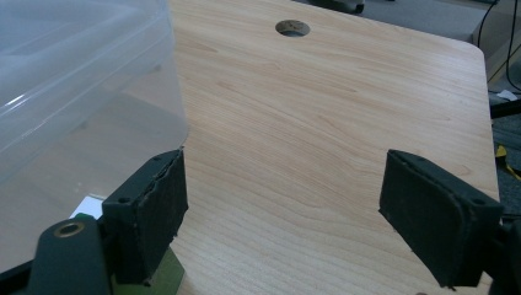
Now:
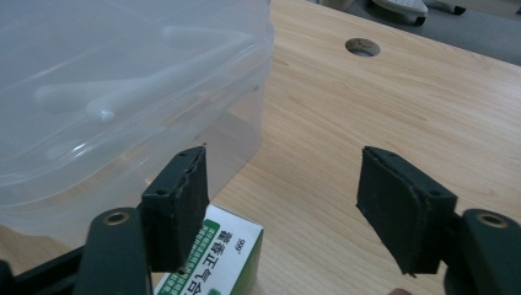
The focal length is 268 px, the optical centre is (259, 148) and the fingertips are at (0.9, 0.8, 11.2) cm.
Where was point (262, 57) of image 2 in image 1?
[159, 33]
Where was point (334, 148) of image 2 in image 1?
[266, 128]
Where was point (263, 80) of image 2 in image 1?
[165, 58]
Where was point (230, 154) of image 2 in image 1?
[139, 142]
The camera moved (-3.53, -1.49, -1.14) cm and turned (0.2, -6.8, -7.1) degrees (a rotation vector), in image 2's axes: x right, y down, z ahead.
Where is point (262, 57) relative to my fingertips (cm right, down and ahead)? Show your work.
Match in image 1: (159, 33)
Lens distortion: small
With the camera's turn undone = (159, 33) rotated by (-0.2, 6.8, 7.1) degrees = (208, 29)
Disparity in x = 208 − 262 = -54 px
Pixels from centre = 208 − 259 = -51 px
Depth = (focal length × move right − pixels from centre × move ahead) / disparity = (268 × (-3.53) − (-51) × (-1.14)) / (-54) = (-946.04 − 58.14) / (-54) = -1004.18 / (-54) = 18.6 cm
Right of the camera = (x − centre x) × depth / focal length = (262 − 259) × 18.6 / 268 = 0.2 cm
Down from the camera = (y − centre y) × depth / focal length = (57 − 148) × 18.6 / 268 = -6.3 cm
From the fingertips = (right, down, depth) − fingertips = (0.2, -6.3, 18.6) − (0.9, 0.8, 11.2) = (-0.7, -7.1, 7.4) cm
Between the fingers? no
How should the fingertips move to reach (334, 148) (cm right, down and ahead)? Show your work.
Match in image 1: (266, 128)
Lens distortion: small
With the camera's turn undone = (266, 128) rotated by (-0.2, 6.8, 7.1) degrees = (300, 132)
Disparity in x = 300 − 334 = -34 px
Pixels from centre = 300 − 259 = 41 px
Depth = (focal length × move right − pixels from centre × move ahead) / disparity = (268 × (-3.53) − 41 × (-1.14)) / (-34) = (-946.04 − (-46.74)) / (-34) = -899.3 / (-34) = 26.4 cm
Right of the camera = (x − centre x) × depth / focal length = (334 − 259) × 26.4 / 268 = 7.4 cm
Down from the camera = (y − centre y) × depth / focal length = (148 − 148) × 26.4 / 268 = 0.0 cm
From the fingertips = (right, down, depth) − fingertips = (7.4, 0.0, 26.4) − (0.9, 0.8, 11.2) = (6.5, -0.8, 15.2) cm
Between the fingers? no
